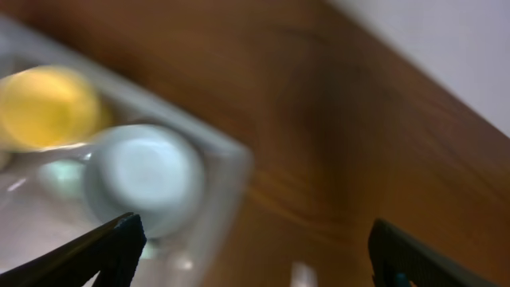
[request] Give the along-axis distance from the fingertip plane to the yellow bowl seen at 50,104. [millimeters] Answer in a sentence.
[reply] Looking down the gripper's axis, the fingertips are behind the yellow bowl seen at 50,104 by 157 millimeters.
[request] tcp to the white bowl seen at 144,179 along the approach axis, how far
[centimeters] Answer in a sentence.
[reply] Projected onto the approach axis, the distance from the fingertips to the white bowl seen at 144,179 comes to 20.6 centimeters.
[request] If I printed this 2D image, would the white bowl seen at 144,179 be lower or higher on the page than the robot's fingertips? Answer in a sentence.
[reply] In the 2D image, the white bowl seen at 144,179 appears higher than the robot's fingertips.
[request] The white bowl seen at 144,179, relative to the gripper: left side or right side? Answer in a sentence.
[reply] To center on the white bowl seen at 144,179, the arm must translate left.
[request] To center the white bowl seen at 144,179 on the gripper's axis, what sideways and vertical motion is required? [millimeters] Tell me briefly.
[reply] Move the gripper 139 millimeters left and 109 millimeters down.
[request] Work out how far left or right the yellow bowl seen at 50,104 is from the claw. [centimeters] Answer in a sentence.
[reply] The left/right gap between the gripper fingers and the yellow bowl seen at 50,104 measures 18.8 centimeters left.
